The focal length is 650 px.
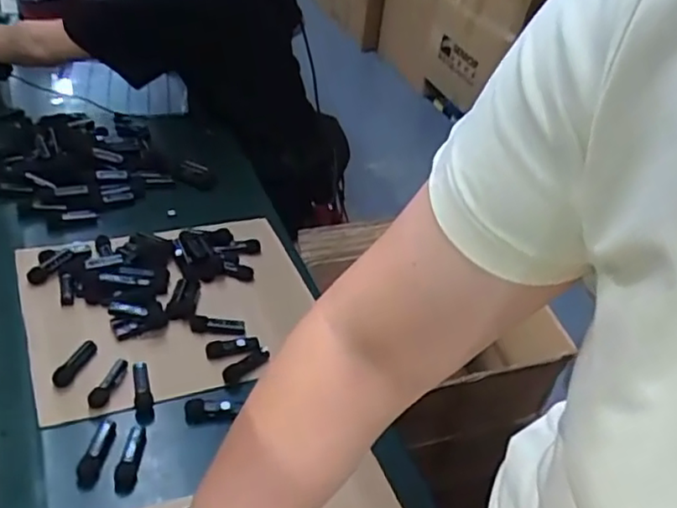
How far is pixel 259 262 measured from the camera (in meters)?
0.89

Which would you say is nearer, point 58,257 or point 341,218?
point 58,257

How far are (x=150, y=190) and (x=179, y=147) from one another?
11.6 centimetres

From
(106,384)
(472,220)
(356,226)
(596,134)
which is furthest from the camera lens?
(356,226)

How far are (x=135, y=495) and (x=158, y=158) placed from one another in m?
0.59

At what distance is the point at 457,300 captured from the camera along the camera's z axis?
0.32m

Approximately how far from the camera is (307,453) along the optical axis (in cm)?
37.4

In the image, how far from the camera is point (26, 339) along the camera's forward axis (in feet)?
2.41

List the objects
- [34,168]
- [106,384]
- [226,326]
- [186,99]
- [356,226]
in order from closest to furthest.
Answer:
[106,384] → [226,326] → [34,168] → [356,226] → [186,99]

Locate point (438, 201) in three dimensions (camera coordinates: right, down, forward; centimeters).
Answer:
(4.7, -2.4, 30.4)

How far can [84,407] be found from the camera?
666 millimetres

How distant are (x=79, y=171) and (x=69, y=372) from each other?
392 millimetres

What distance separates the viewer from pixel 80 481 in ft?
2.00

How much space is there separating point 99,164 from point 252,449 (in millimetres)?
736

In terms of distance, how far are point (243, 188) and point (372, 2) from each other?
182.3 centimetres

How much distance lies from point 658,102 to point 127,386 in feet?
2.01

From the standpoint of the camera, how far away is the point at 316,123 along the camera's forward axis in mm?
1268

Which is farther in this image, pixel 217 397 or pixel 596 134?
pixel 217 397

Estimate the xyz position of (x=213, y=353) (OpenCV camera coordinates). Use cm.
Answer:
(-14.8, 11.7, 75.8)

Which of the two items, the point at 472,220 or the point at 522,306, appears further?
the point at 522,306

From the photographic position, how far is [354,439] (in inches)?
15.19

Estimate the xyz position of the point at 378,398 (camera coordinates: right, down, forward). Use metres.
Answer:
(0.024, 0.086, 0.382)

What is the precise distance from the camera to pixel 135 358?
727 millimetres
